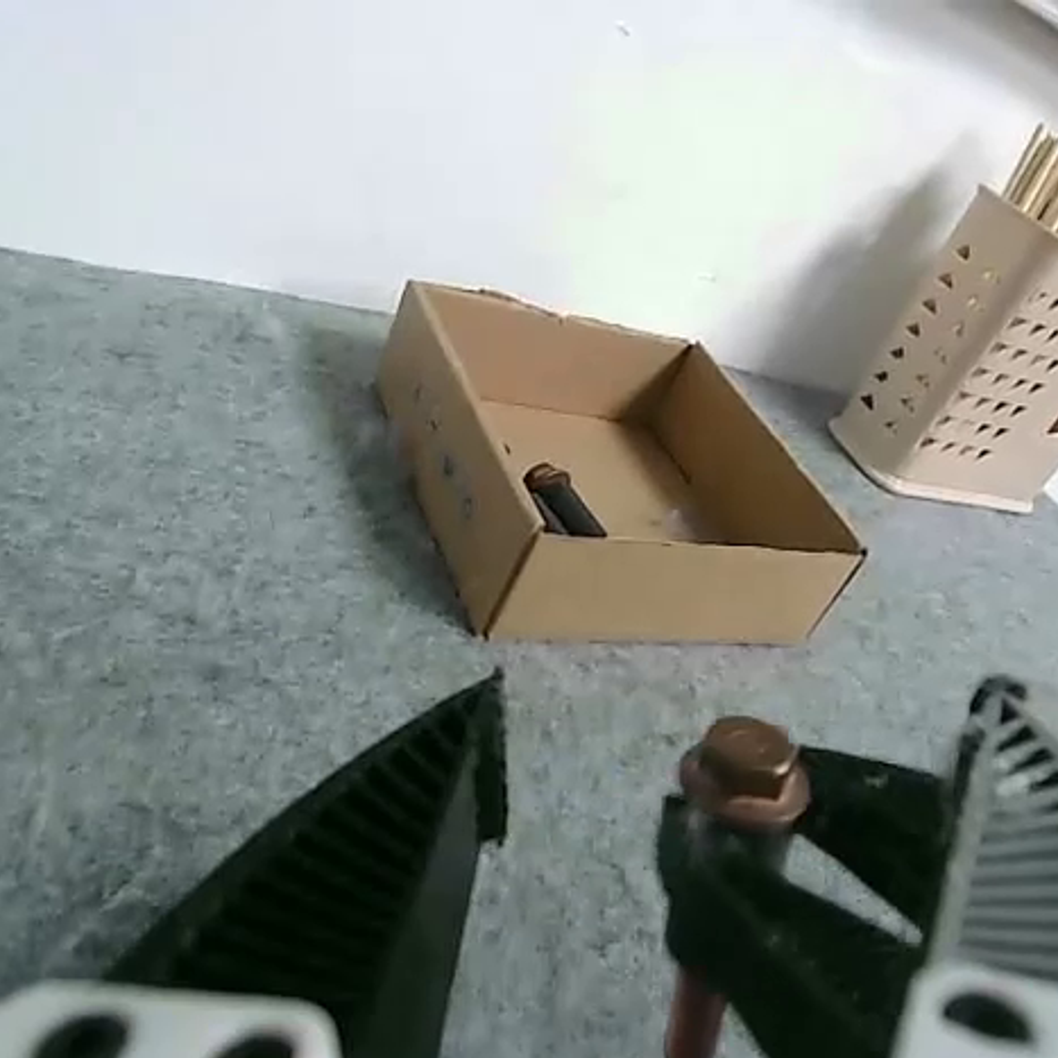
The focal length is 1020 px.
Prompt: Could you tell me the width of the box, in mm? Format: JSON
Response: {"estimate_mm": 164}

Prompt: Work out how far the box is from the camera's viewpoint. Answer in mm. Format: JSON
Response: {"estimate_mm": 316}

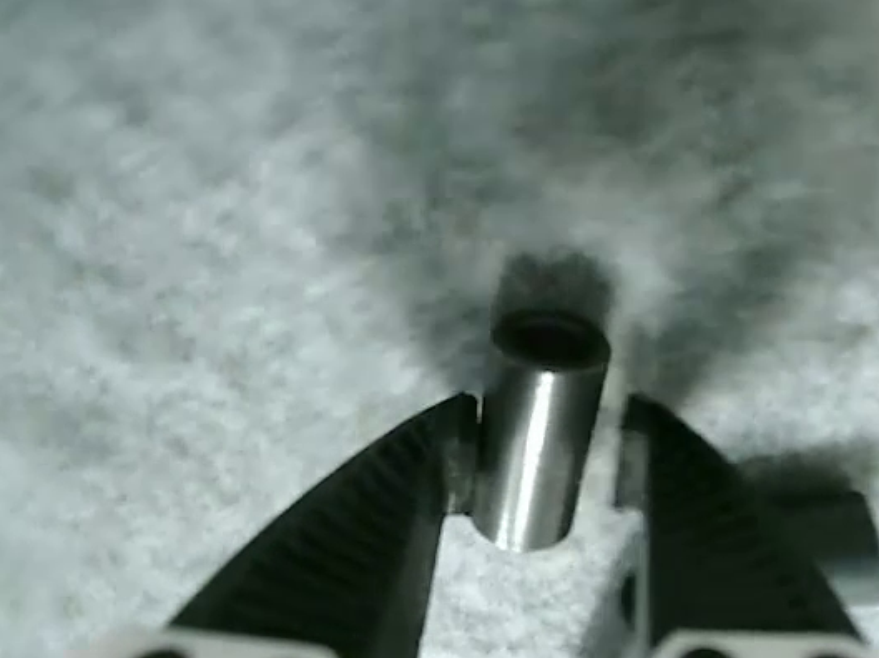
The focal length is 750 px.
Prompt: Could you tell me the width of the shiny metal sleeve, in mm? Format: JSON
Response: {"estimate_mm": 16}

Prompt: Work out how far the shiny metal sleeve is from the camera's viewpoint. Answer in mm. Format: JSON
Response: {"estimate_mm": 103}

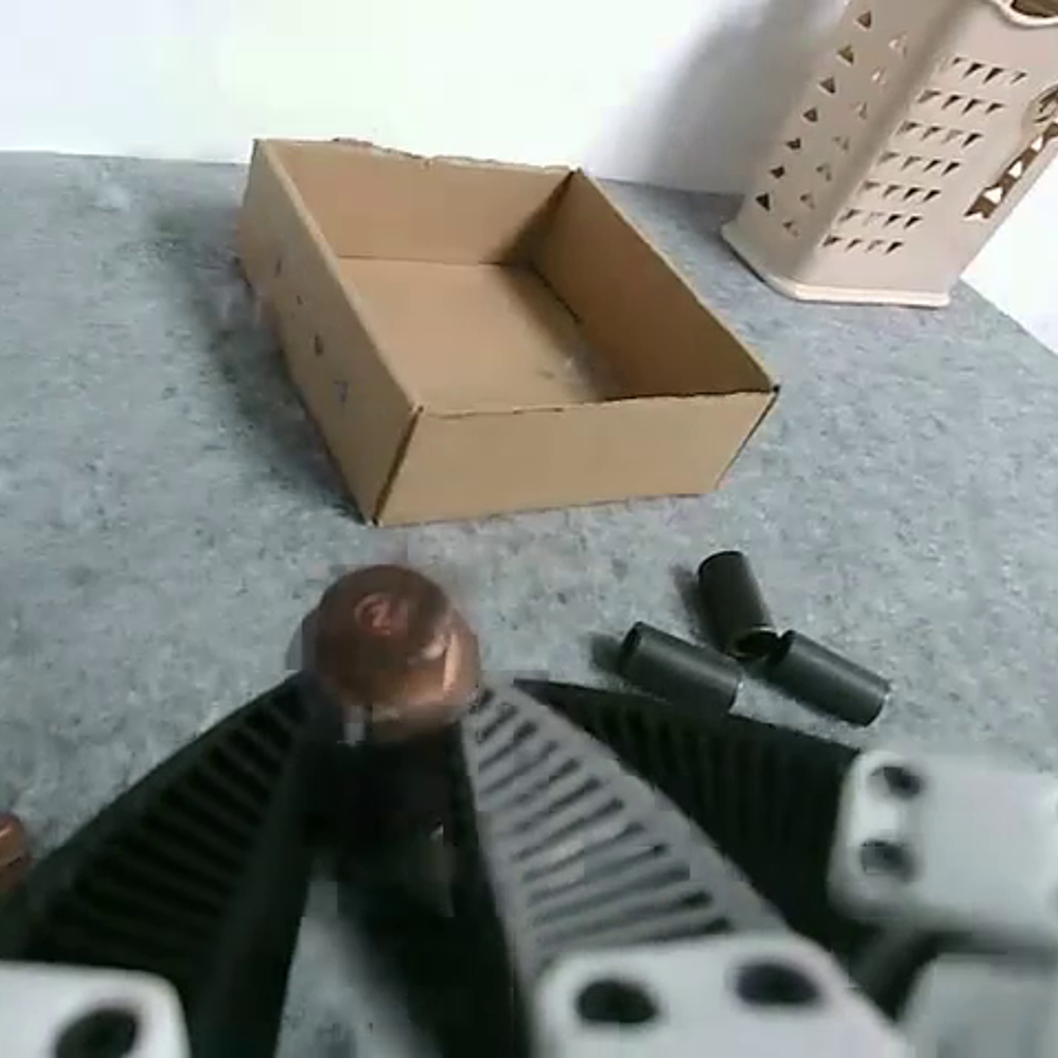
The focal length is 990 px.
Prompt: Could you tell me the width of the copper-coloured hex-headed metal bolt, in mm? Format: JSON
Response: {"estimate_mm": 20}

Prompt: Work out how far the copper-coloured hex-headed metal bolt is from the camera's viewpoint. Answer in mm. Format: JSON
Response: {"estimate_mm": 103}

